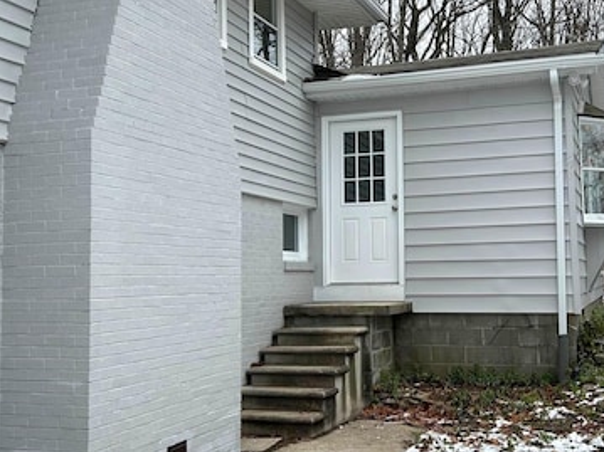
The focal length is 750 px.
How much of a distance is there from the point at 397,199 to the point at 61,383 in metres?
5.24

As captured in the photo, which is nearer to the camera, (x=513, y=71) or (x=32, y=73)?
(x=32, y=73)

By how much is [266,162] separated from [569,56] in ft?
11.2

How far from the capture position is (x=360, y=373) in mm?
7612

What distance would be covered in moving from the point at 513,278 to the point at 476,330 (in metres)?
0.73

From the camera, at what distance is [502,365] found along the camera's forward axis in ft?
27.1

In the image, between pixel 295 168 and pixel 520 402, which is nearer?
pixel 520 402

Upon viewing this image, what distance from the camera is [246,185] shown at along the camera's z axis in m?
7.46

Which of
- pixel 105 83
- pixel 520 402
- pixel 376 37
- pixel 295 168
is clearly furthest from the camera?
pixel 376 37

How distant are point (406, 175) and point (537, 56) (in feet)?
6.59

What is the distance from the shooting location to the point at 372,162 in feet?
29.8

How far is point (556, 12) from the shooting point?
65.8ft

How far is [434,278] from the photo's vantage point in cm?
867

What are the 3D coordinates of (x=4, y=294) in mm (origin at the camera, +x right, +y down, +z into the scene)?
(-1732, 402, 4585)

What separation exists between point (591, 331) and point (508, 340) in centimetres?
187

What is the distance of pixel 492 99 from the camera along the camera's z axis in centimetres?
843

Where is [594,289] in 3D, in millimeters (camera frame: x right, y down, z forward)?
(4473, 979, 11222)

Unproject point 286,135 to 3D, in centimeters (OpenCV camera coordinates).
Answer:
(-16, -103, 854)

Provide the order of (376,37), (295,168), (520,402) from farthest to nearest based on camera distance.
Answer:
1. (376,37)
2. (295,168)
3. (520,402)

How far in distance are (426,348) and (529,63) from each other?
11.2 feet

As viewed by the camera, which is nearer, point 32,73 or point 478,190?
point 32,73

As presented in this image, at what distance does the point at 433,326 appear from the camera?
8.65m

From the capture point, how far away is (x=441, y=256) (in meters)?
8.65
